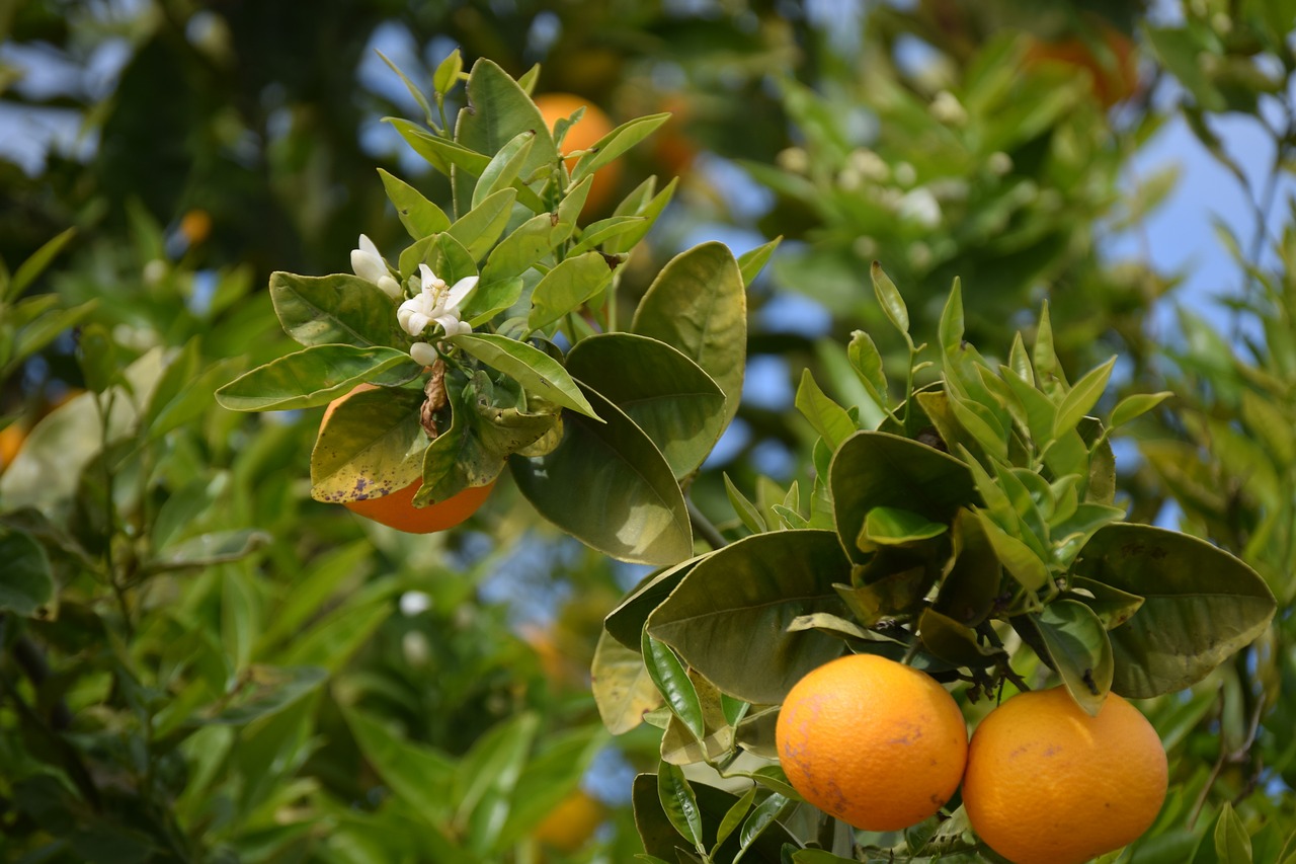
[request] Quick check: width of the orange fruit at pixel [1061, 779]? (in cm)
[reply] 7.1 cm wide.
[request] Edge to edge, how wide is the white flower at pixel [435, 305]? (in cm)
[reply] Around 3.1 cm across.
[request] Could you tell me the width of the green leaf at pixel [757, 609]? (in cm)
[reply] That'd be about 5.5 cm.
[request] Give me the range from the camera to the orange fruit at pixel [1061, 779]. (in cm)
[reply] I'd say 72.2 cm.
